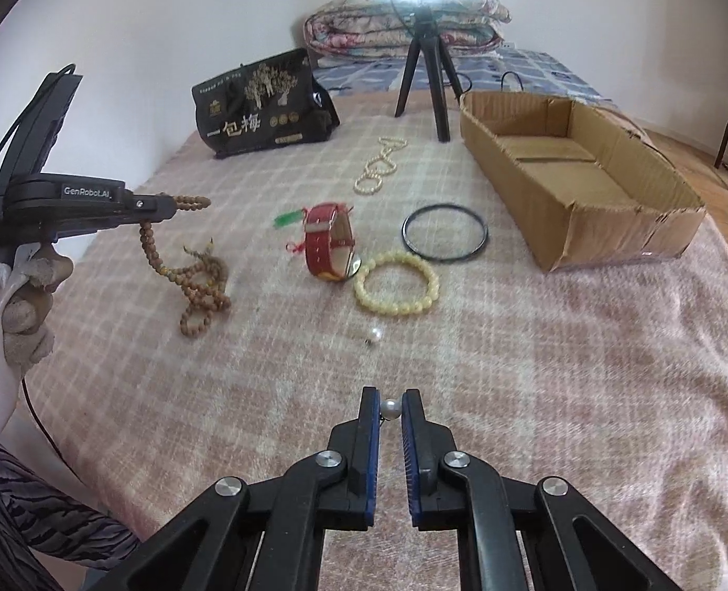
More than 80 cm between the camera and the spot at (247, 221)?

No

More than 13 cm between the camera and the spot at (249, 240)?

Yes

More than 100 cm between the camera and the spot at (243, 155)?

No

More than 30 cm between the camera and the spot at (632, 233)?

No

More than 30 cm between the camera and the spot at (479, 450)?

No

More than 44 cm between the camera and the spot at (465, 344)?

No

